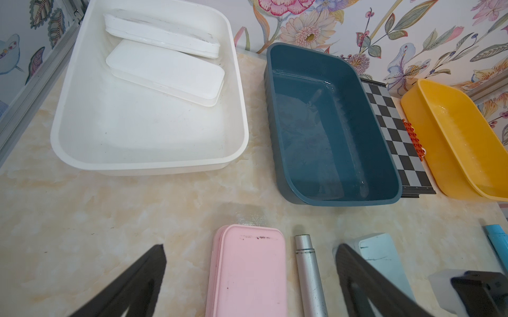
In end-effector coordinates, the vertical delta from the gripper's pointing axis to the white case at column 127, row 24 is 0.138 m up.
By my estimate, the white case at column 127, row 24 is 0.313 m from the camera.
Measured at the fingertips, my distance to the dark blue bin at column 332, row 156 is 0.360 m.
The lateral offset of the white case at column 127, row 24 from the gripper fingertips is 0.218 m to the left.
